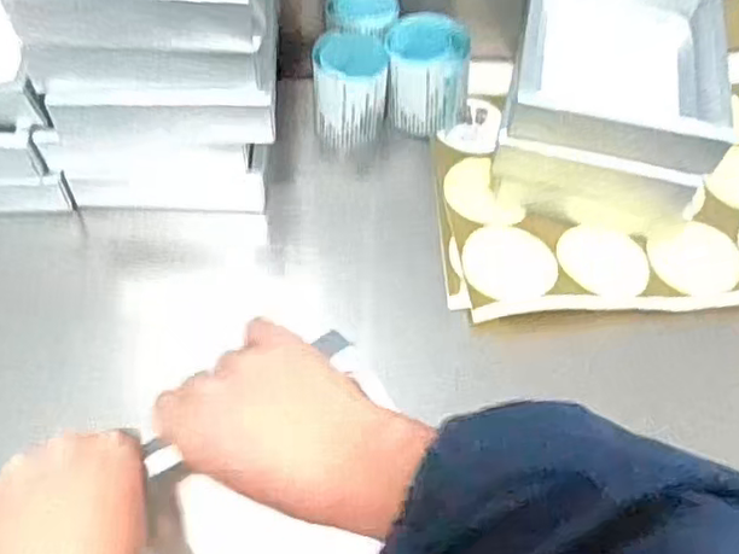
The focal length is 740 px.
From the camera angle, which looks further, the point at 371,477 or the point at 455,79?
the point at 455,79

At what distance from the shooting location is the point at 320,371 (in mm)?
336

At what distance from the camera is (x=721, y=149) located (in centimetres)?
56.1

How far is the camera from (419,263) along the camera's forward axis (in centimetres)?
65.4

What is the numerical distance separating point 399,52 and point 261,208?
186 millimetres

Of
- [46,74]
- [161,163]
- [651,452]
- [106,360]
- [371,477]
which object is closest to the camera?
[651,452]

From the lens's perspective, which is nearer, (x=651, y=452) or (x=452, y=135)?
(x=651, y=452)

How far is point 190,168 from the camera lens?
0.62m

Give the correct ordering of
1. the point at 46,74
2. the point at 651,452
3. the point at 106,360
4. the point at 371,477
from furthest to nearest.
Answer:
the point at 106,360 > the point at 46,74 > the point at 371,477 > the point at 651,452

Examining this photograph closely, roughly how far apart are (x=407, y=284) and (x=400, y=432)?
0.33 meters

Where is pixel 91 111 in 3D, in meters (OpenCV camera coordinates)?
(-0.207, -0.123, 0.555)

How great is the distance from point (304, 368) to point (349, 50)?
0.41 meters

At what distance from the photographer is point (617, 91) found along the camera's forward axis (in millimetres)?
687

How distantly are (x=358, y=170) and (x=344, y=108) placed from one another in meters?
0.09

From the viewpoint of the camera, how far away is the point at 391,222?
685 mm

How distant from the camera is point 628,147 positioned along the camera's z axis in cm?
60.9

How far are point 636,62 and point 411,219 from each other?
264 mm

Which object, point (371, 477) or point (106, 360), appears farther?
point (106, 360)

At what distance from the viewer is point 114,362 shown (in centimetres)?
68.2

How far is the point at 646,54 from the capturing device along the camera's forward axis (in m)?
0.70

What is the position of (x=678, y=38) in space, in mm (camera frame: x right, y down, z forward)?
(287, -223, 685)

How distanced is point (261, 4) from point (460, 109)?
0.28 metres

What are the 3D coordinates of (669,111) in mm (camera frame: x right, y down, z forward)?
(258, -142, 634)
